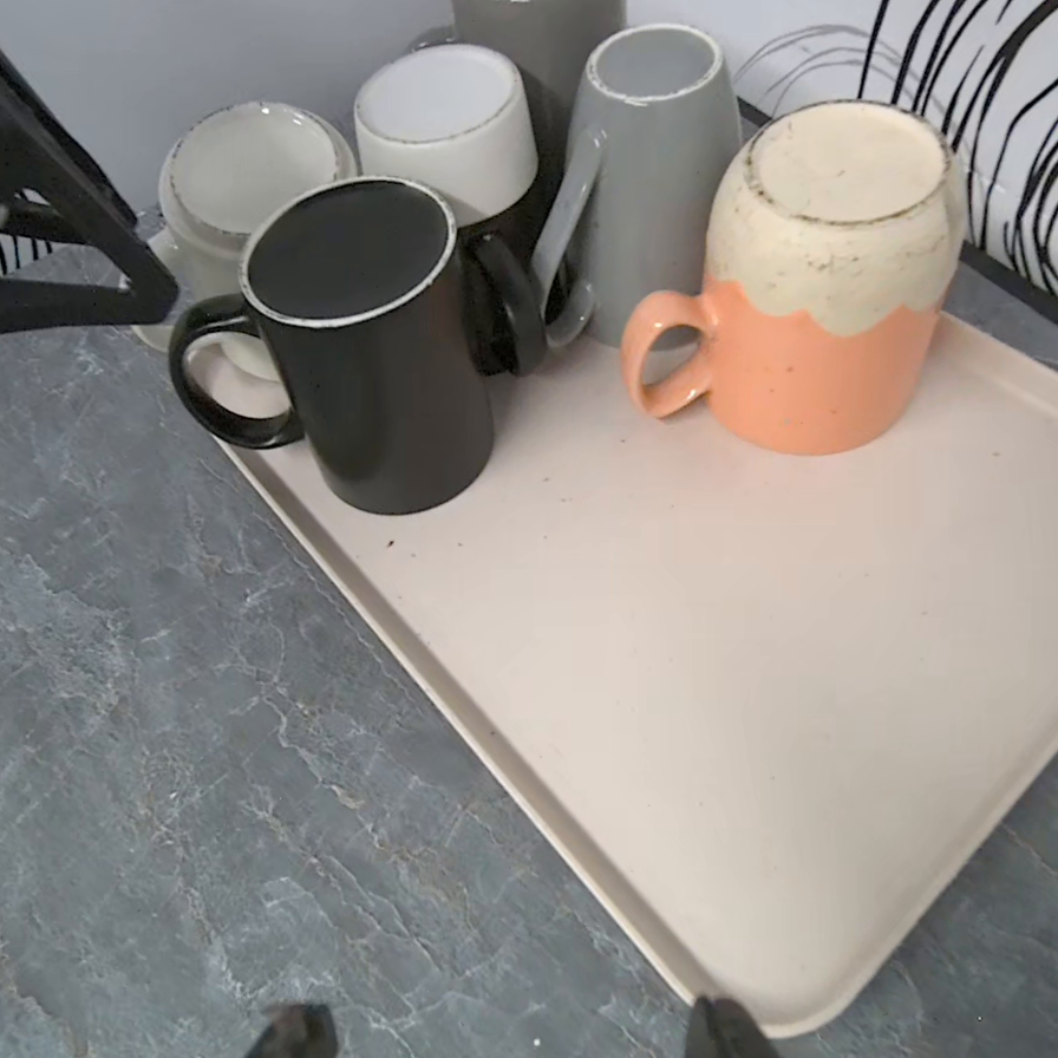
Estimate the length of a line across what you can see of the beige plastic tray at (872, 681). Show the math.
Actual size ≈ 27.0 cm
Edge pixels: (487, 769), (998, 342)
Size in the image = √((998 − 487)² + (769 − 342)²) = 666 px
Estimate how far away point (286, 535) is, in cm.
34.8
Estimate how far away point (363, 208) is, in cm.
29.4
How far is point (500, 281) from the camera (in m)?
0.322
